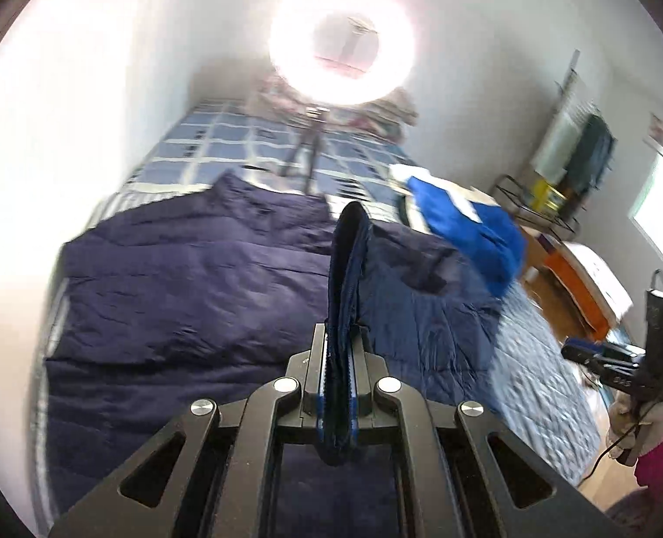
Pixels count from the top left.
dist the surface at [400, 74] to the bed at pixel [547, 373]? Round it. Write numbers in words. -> Twenty-six inches.
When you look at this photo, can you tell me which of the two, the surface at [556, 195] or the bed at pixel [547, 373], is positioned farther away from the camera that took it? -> The surface at [556, 195].
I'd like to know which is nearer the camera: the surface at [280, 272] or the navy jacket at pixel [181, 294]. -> The navy jacket at pixel [181, 294].
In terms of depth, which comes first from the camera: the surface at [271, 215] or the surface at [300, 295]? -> The surface at [300, 295].
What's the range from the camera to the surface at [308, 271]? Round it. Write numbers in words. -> Fifteen inches.
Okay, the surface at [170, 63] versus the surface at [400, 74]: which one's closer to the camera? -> The surface at [400, 74].
